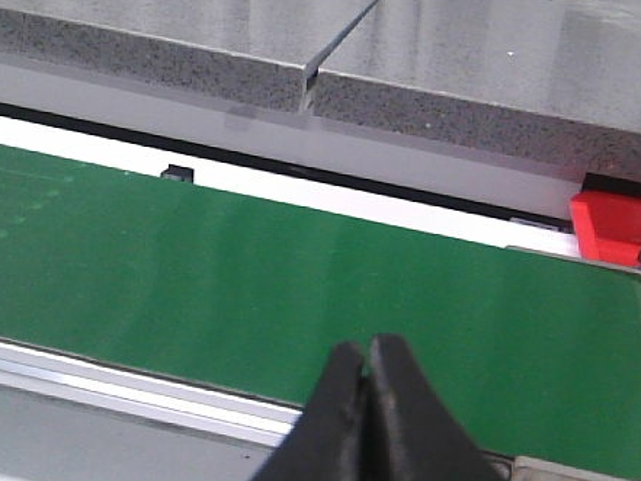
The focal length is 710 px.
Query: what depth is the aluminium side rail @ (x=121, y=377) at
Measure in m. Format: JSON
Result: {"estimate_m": 0.276}
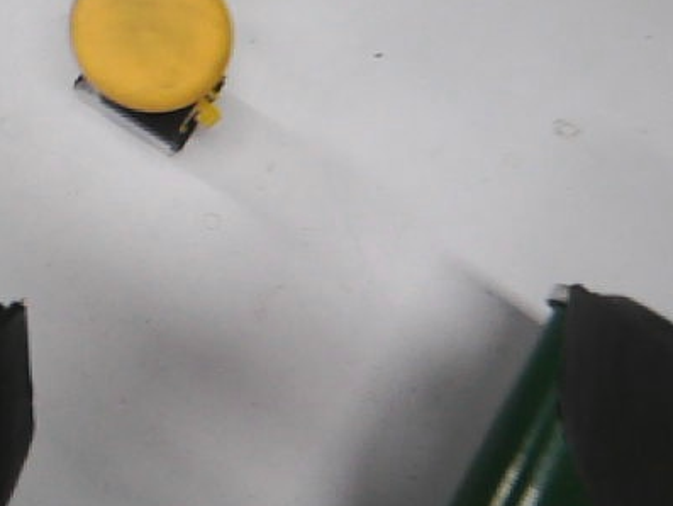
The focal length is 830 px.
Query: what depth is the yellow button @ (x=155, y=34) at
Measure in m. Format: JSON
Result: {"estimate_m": 0.188}
